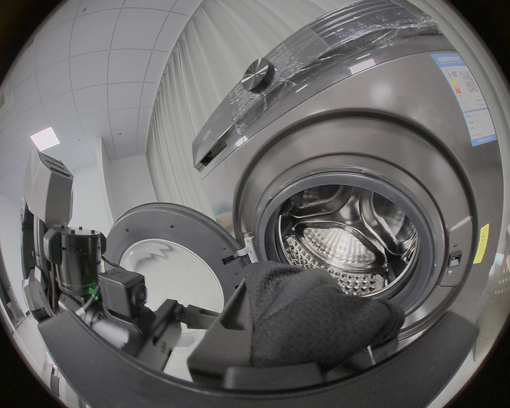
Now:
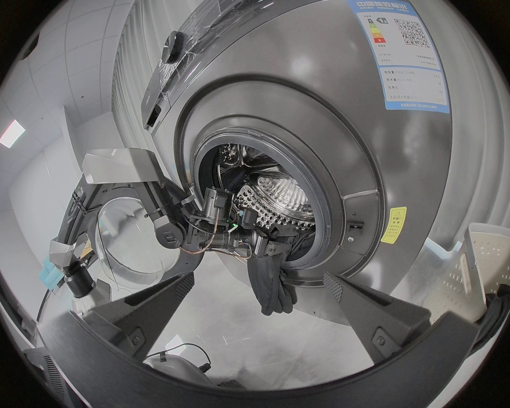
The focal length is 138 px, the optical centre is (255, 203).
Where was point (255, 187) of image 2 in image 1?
[302, 240]
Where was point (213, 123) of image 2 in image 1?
[305, 162]
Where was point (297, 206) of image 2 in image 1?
[351, 259]
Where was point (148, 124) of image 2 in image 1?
[202, 163]
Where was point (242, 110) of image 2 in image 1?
[354, 148]
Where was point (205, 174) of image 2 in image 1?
[271, 223]
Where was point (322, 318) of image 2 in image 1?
out of view
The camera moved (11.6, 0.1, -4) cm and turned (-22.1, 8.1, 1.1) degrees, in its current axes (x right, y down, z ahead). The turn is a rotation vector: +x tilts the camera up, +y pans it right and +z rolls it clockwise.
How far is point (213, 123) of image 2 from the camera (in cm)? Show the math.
Same point in image 1: (305, 162)
Lens distortion: too large to triangulate
Depth ~ 19.9 cm
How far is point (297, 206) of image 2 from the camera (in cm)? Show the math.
Same point in image 1: (351, 259)
Lens distortion: too large to triangulate
Depth ~ 53.7 cm
